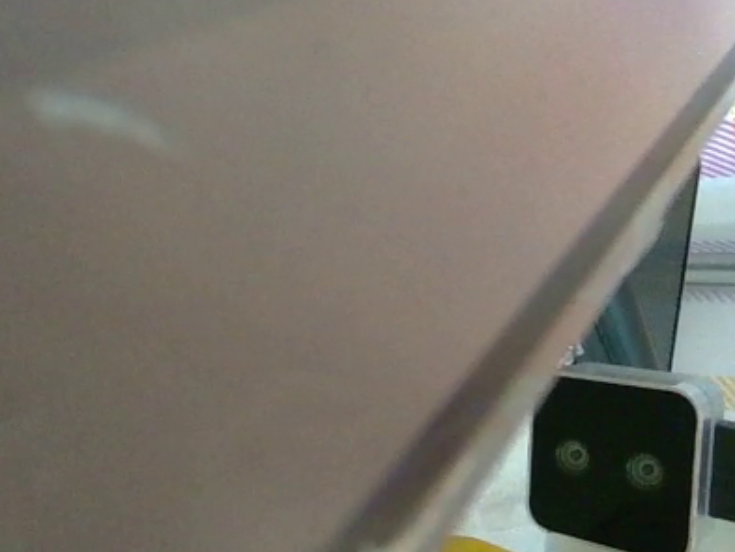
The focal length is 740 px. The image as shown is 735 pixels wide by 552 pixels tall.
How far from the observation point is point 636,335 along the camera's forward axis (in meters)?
0.395

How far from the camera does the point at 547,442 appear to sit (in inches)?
7.11

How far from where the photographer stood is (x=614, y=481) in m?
0.170

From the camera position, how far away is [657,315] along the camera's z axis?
1.376ft

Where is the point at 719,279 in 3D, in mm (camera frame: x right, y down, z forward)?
(394, 4, 811)

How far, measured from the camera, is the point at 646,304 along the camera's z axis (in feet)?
1.295

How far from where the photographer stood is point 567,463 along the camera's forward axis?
0.177 m

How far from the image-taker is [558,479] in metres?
0.178

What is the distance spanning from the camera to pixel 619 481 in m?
0.170

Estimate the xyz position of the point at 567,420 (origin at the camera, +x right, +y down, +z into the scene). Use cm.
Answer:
(4.9, 3.5, 17.8)

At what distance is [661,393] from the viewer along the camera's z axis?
0.166 m
